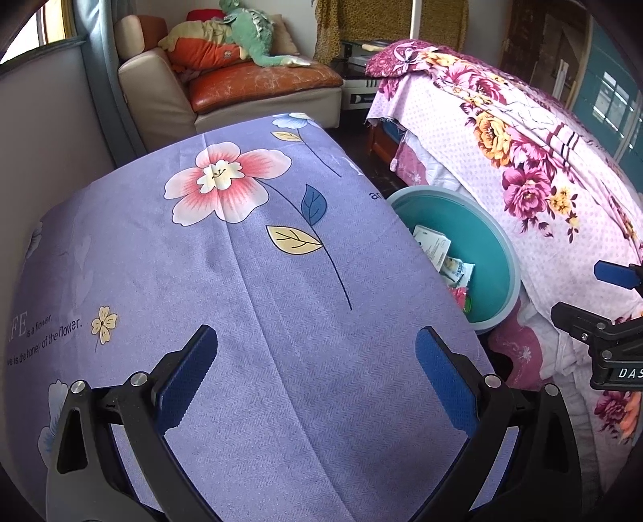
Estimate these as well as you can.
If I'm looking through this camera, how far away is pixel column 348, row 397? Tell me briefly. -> It's 6.0 in away.
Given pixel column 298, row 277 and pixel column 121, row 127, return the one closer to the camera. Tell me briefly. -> Pixel column 298, row 277 is closer.
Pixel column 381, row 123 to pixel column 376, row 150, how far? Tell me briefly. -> ~5.7 in
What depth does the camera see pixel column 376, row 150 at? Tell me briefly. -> Its depth is about 33.7 in.
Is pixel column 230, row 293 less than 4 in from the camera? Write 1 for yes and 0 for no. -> 0
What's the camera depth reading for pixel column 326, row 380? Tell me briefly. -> Estimated at 6.3 in.
